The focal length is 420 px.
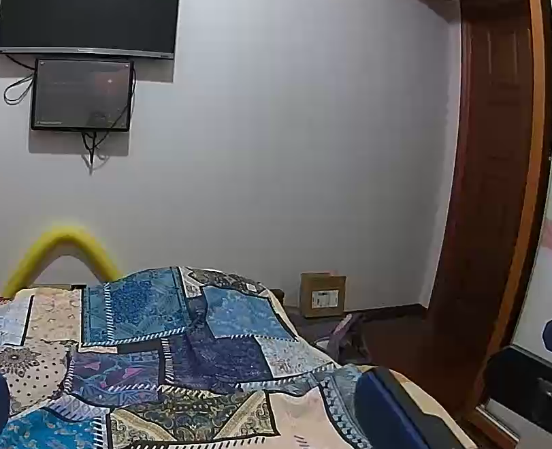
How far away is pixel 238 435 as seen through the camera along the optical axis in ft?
1.729

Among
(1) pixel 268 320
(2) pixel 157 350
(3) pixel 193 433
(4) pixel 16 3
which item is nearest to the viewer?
(3) pixel 193 433

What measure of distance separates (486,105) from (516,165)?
0.407 metres

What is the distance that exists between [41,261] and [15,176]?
0.379 meters

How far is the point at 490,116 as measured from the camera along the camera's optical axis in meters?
2.135

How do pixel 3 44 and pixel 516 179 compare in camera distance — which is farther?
pixel 516 179

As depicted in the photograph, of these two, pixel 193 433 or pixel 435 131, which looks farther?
pixel 435 131

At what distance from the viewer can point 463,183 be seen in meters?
2.327

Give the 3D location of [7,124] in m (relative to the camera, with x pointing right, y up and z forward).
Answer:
(-1.042, 0.424, 1.380)

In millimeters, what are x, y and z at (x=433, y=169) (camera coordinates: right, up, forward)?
(978, 341, 2441)

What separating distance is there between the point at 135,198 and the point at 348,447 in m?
1.419

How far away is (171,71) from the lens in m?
1.646

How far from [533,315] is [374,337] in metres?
1.117

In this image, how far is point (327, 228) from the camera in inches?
85.21

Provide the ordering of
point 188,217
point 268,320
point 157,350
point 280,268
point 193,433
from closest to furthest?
point 193,433 < point 157,350 < point 268,320 < point 188,217 < point 280,268

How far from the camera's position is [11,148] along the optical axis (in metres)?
1.407

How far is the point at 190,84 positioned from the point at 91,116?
452 mm

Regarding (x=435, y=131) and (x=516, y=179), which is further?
(x=435, y=131)

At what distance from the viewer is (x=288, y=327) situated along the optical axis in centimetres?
99.5

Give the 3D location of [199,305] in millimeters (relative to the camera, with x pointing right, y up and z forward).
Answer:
(-176, -189, 953)

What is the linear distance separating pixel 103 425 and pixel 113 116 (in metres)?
1.301

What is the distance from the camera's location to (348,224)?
222.1cm

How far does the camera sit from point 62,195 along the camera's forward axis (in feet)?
5.067
